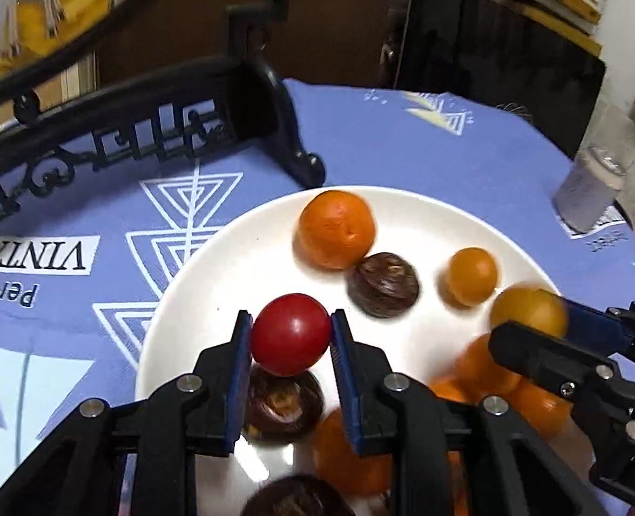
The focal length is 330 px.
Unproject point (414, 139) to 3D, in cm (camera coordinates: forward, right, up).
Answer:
(34.1, 11.0, 13.0)

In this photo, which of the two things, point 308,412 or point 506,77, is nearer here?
point 308,412

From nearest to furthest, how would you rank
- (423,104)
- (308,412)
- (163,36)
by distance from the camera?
(308,412)
(423,104)
(163,36)

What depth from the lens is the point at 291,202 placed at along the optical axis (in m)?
0.200

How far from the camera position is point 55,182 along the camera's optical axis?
0.175 m

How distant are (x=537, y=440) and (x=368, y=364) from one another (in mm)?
52

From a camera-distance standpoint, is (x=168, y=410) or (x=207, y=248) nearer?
(x=168, y=410)

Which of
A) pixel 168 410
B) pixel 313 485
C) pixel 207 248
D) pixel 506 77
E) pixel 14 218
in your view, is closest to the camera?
pixel 168 410

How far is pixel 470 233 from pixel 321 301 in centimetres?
11.7

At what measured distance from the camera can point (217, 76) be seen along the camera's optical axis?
0.214 metres

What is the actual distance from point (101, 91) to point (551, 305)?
27.7cm

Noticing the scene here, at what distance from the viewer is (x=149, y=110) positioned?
194mm

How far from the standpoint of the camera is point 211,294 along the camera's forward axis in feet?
0.542

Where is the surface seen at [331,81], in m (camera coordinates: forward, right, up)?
(0.877, 0.047, 0.513)

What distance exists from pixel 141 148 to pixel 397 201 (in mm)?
191

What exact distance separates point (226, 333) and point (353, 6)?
0.926 m

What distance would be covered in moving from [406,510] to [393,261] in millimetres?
154

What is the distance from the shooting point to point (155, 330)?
0.134 m

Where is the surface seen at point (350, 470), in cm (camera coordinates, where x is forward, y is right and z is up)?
(10.4, 1.3, -7.8)

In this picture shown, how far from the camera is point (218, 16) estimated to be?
68.2 centimetres

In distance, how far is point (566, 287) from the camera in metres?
0.237

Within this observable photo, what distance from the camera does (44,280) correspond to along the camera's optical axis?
17.0cm

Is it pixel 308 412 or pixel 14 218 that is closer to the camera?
pixel 308 412
